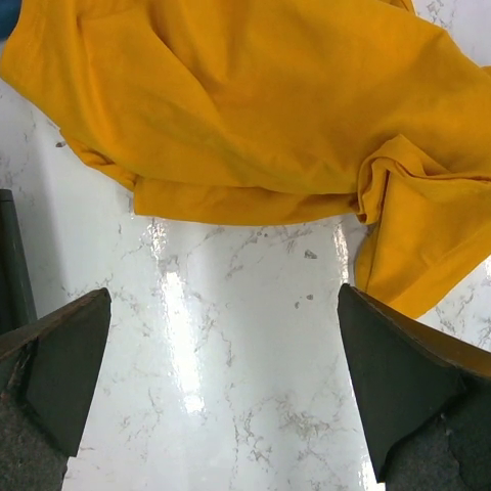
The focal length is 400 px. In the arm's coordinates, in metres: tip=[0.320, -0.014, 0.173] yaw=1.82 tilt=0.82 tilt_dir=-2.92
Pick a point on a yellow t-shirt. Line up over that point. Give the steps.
Yellow t-shirt: at (237, 112)
Spot straight below the gripper: (220, 257)
Offset right in the picture ≈ 0.011 m
Offset up in the picture ≈ 0.097 m
Picture right, in the arm's axes = (cos(yaw), sin(yaw)) = (cos(1.82), sin(1.82)) = (-0.247, 0.969)
Picture up, in the arm's axes = (-sin(yaw), cos(yaw)) = (-0.969, -0.247)
Move = offset right * picture right + offset up * picture up = 0.011 * (-0.247, 0.969) + 0.097 * (-0.969, -0.247) = (-0.097, -0.013) m
New position = tip + move = (0.320, -0.014) + (-0.097, -0.013) = (0.223, -0.027) m
Length of the move = sqrt((-0.097)^2 + (-0.013)^2) = 0.098 m
Already lined up (within 0.02 m)? 0.098 >= 0.02, so no
